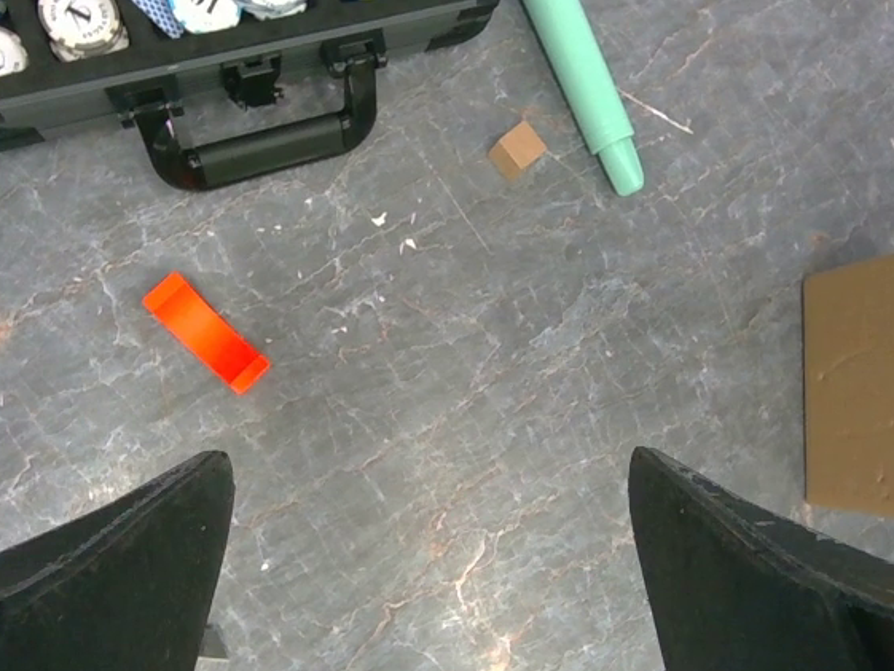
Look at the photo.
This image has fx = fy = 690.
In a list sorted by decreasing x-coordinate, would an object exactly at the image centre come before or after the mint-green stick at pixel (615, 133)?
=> after
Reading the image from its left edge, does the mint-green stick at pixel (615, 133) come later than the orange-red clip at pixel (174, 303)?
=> yes
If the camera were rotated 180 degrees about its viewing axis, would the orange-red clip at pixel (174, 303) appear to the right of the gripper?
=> yes
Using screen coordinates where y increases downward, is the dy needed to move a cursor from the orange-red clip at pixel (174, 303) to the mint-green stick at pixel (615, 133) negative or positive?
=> negative
